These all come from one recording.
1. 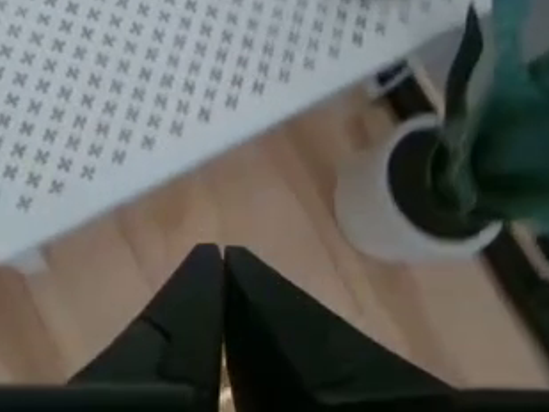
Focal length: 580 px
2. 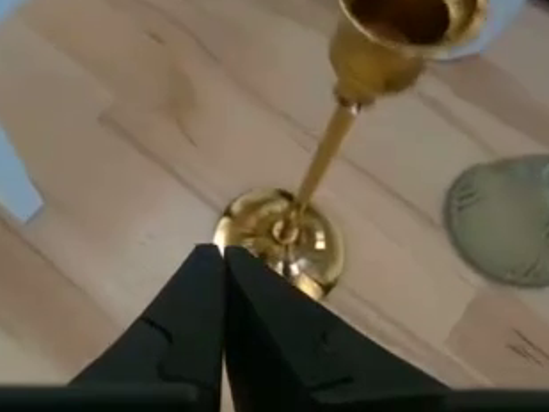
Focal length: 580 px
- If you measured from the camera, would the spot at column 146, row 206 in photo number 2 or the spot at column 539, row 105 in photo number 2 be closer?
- The spot at column 146, row 206 in photo number 2 is in front.
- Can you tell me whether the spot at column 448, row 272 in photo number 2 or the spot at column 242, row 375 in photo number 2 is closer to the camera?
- The spot at column 242, row 375 in photo number 2, by the look of it.
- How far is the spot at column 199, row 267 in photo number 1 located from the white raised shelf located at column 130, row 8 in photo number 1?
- approx 22.7 cm
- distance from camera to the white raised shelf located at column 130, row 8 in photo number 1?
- Maybe 28.2 cm.
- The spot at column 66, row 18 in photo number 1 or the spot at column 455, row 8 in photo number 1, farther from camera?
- It's the spot at column 455, row 8 in photo number 1.
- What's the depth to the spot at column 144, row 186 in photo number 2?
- 31.0 cm, roughly.
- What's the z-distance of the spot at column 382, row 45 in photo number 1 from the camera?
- I'd estimate 32.0 cm.
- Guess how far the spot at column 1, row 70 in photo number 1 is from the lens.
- Somewhere near 25.6 cm.
